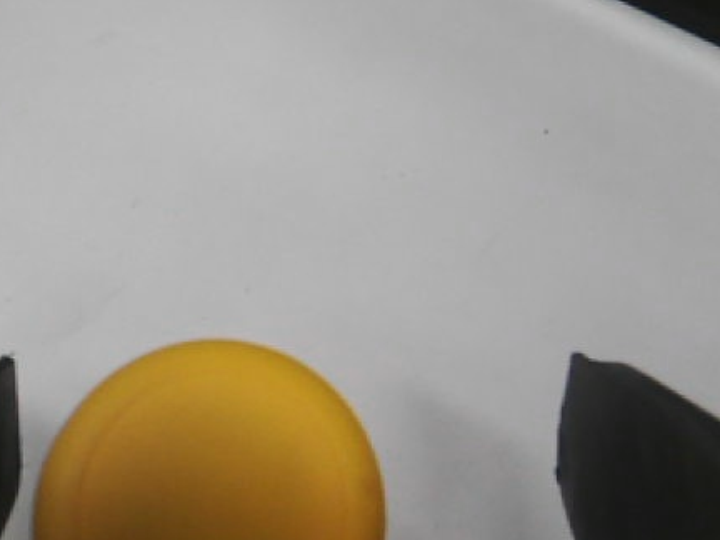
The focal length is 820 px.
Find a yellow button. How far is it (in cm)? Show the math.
Position in the image: (212, 494)
Opposite edges: (37, 500), (382, 500)
Span in the image = 382 - 37 = 345 px
Actual span ~ 3.7 cm
Distance = focal length * actual span / span in the image = 820 * 3.7 / 345 = 8.8 cm
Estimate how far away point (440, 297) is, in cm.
18.6
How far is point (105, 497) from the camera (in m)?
0.087
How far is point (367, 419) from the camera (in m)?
0.171
